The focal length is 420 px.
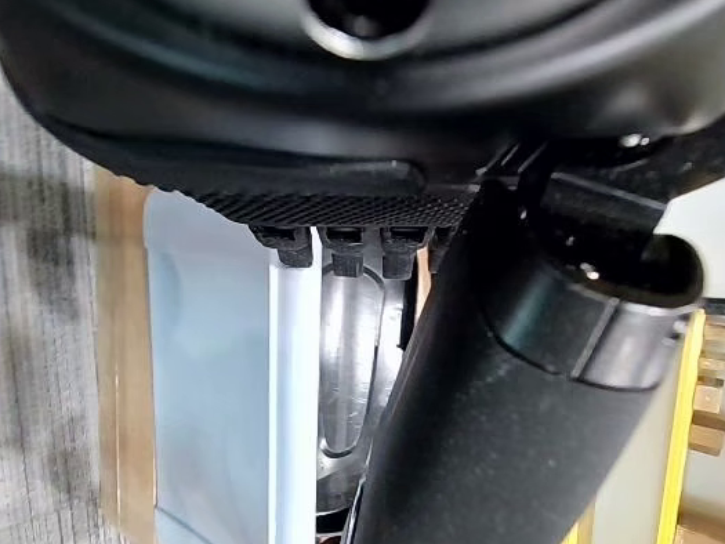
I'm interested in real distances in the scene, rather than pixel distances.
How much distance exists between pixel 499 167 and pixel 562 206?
11 mm

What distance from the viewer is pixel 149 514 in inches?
21.81

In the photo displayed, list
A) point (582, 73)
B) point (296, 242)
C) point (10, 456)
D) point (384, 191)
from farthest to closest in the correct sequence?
point (10, 456) > point (296, 242) > point (384, 191) > point (582, 73)

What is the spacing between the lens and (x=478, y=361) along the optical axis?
6.4 cm

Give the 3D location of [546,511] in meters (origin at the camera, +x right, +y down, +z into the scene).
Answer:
(0.032, 0.041, 0.069)

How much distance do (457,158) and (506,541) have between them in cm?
6.7

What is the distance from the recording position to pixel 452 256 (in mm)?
72

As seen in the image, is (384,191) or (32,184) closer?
(384,191)

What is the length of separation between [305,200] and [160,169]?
30 mm

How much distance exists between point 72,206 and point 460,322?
61.1cm

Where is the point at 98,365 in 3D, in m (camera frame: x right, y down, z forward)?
(-0.345, 0.124, 0.566)

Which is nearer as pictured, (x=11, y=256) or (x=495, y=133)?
(x=495, y=133)

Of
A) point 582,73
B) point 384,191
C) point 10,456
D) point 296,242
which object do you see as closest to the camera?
point 582,73

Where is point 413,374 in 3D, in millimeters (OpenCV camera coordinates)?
(9, 19, 76)

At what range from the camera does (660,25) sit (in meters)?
0.04

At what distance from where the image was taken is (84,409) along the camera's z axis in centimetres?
55.3

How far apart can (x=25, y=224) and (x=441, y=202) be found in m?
0.59

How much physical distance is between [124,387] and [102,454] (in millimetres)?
100

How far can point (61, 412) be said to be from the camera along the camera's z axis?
53.3cm

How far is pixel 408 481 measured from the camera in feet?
0.25

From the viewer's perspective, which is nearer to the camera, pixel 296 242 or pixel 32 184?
pixel 296 242

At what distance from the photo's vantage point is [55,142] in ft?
1.74

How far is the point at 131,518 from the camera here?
1.871ft
